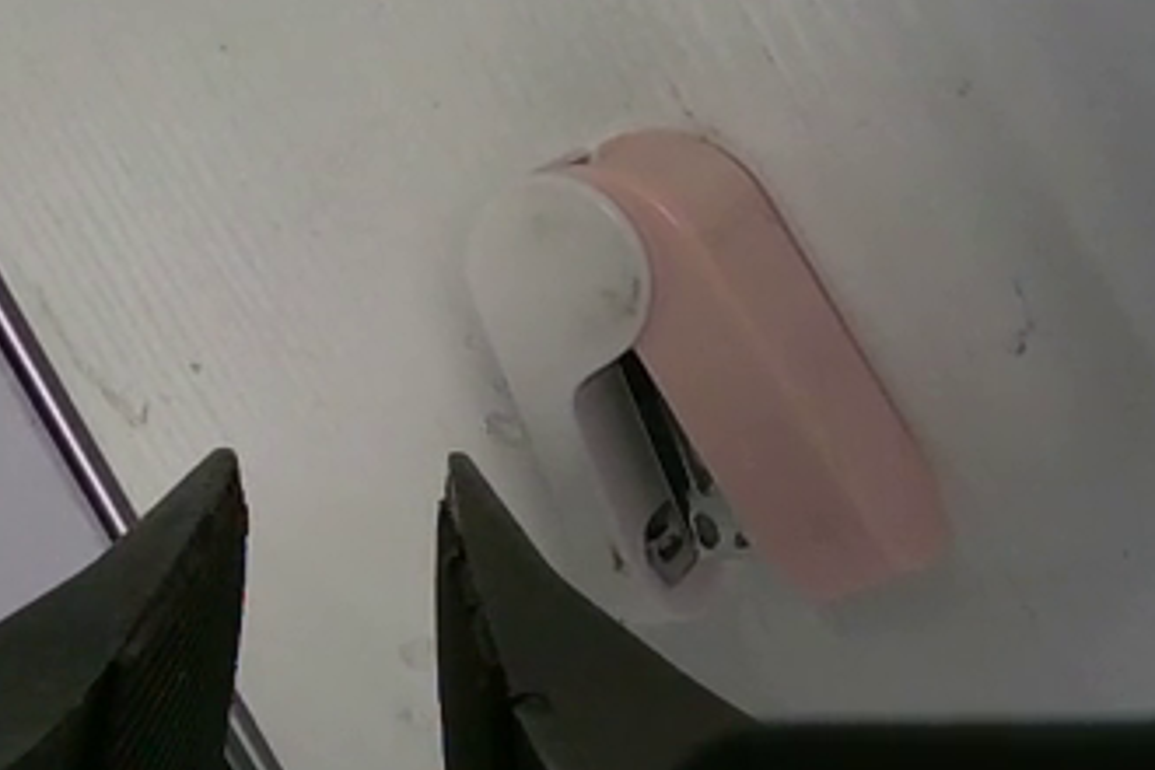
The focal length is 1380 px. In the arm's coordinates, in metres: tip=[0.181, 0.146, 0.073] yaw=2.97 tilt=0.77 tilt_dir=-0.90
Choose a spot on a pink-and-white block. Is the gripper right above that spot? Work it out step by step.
Pink-and-white block: pixel (719, 365)
Going straight down, the gripper lands at: (523, 365)
Offset right in the image ≈ 0.025 m
Offset up in the image ≈ 0.005 m
Image right, in the arm's axes = (cos(yaw), sin(yaw)) = (cos(2.97), sin(2.97)) = (-0.985, 0.171)
Image up, in the arm's axes = (-sin(yaw), cos(yaw)) = (-0.171, -0.985)
Move = offset right · image right + offset up · image up = 0.025 · (-0.985, 0.171) + 0.005 · (-0.171, -0.985) = (-0.025, -0.001) m
Goal = tip + move = (0.181, 0.146) + (-0.025, -0.001) = (0.156, 0.145) m
Length of the move = √((-0.025)² + (-0.001)²) = 0.025 m
Lined up (within 0.02 m)? 0.025 ≥ 0.02, so no
